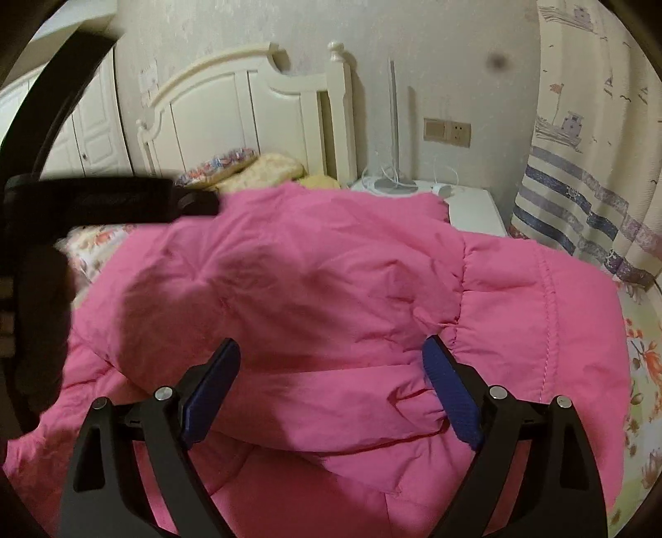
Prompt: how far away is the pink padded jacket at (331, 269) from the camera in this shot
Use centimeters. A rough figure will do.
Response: 14 cm.

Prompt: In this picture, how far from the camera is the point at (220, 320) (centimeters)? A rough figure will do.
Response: Depth: 14 cm.

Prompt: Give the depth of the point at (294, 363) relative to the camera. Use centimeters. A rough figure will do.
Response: About 12 cm from the camera.

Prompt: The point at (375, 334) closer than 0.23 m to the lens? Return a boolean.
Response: True

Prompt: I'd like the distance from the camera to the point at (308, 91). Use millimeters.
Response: It's 775 mm away.

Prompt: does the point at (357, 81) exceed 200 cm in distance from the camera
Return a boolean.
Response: False

